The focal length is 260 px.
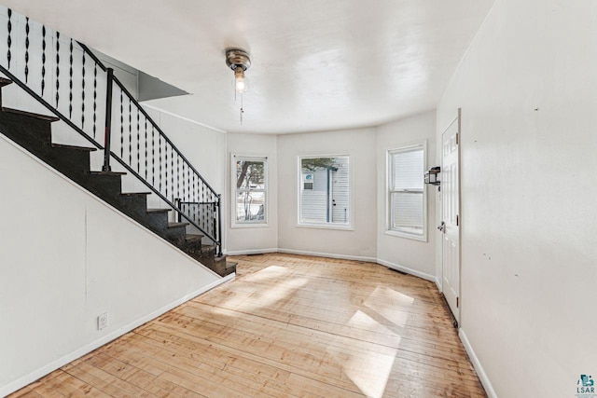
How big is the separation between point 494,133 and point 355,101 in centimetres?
211

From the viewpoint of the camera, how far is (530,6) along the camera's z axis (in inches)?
48.3

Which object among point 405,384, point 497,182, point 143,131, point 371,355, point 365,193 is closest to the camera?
point 497,182

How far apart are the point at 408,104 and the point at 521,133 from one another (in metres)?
2.56

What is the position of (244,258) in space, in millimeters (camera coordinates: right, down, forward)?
(-1089, 1213, 5238)

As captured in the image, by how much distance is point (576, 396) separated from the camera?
0.91 metres

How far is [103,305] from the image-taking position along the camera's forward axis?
91.2 inches

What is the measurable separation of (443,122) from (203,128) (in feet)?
13.2

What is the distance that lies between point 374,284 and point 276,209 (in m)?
2.70

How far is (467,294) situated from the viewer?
223cm

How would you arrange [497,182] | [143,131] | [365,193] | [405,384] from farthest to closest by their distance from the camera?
[365,193] > [143,131] > [405,384] > [497,182]

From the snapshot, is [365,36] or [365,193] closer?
[365,36]

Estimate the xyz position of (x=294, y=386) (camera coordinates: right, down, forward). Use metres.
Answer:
(-0.03, 1.33, 1.84)

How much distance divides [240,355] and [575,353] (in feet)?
6.88

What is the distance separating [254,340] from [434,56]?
10.1 feet

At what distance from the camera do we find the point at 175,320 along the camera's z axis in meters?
2.80

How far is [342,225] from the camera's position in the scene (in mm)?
5258

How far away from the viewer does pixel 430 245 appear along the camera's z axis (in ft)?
12.8

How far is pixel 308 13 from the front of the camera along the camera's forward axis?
1.75m

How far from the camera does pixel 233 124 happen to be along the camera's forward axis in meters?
4.79

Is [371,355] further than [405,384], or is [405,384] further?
[371,355]

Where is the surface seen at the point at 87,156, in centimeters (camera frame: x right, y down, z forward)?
(-180, -37, 220)
